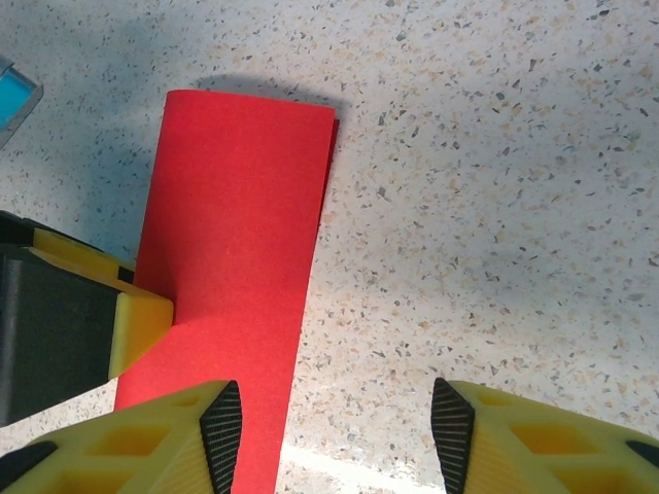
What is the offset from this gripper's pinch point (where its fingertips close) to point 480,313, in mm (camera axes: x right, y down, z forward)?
(56, -11, 62)

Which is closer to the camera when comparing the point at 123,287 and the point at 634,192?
the point at 634,192

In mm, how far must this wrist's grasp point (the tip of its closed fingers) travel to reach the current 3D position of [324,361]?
86

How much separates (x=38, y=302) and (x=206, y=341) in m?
0.073

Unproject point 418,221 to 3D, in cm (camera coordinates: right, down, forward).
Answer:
(3.6, -1.2, 16.6)

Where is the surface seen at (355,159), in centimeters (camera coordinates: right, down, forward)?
(1.1, -4.1, 17.8)

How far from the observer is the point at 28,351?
0.136m

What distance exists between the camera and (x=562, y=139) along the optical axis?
0.485ft

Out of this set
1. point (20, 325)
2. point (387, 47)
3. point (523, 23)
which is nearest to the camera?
point (20, 325)

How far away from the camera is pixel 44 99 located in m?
0.264

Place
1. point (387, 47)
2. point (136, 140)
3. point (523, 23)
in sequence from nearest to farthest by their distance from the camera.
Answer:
point (523, 23)
point (387, 47)
point (136, 140)

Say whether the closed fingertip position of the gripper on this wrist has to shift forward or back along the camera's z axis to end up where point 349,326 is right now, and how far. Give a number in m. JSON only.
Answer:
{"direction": "forward", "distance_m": 0.082}

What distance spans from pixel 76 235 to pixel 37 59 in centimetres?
13.0

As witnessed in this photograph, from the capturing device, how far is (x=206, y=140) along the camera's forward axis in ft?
0.628

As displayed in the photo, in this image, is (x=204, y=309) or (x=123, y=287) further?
(x=204, y=309)

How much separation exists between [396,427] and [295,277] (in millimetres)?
77

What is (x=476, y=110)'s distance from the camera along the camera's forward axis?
0.524 ft

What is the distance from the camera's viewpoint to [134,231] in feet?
0.742

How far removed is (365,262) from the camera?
0.570 ft

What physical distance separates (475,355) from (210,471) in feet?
0.369

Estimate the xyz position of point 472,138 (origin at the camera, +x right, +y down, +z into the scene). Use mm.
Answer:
(56, -45, 160)

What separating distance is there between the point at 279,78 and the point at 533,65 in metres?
0.112

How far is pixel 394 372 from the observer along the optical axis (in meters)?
0.166

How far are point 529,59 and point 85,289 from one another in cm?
18.7

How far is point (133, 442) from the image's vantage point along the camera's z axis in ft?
0.233

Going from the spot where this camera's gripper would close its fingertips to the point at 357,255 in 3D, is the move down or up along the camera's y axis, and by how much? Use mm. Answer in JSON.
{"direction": "up", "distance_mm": 33}
